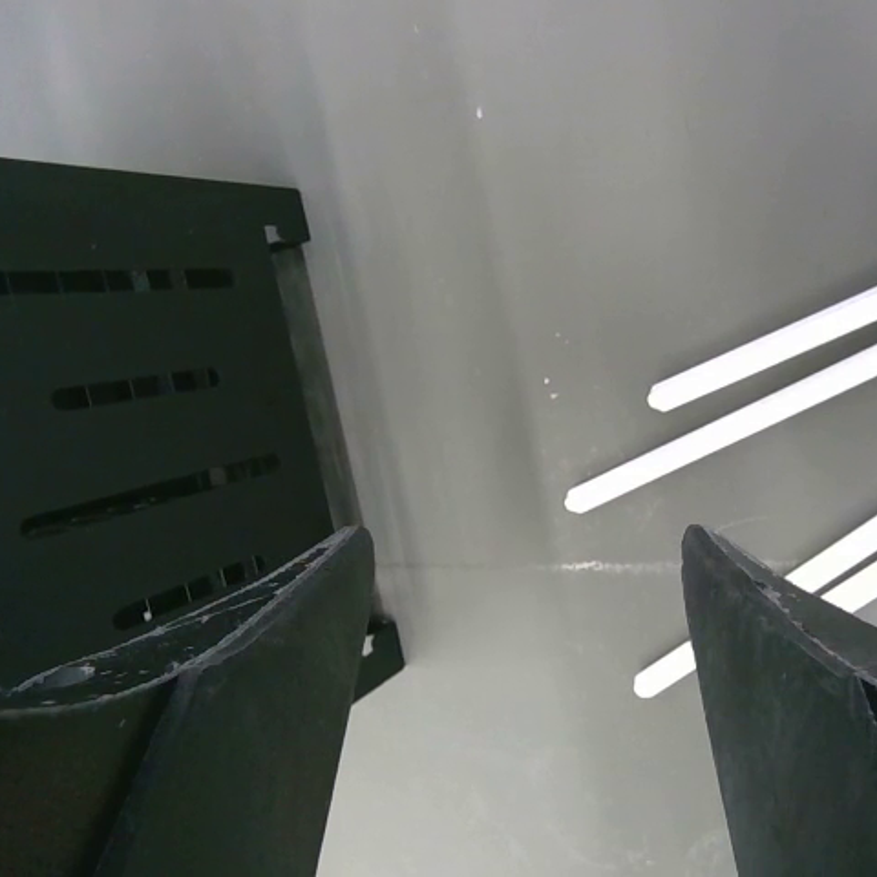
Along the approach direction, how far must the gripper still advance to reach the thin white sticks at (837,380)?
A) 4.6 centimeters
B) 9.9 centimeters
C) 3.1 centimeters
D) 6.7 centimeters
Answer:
A
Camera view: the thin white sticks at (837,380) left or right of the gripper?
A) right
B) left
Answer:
A
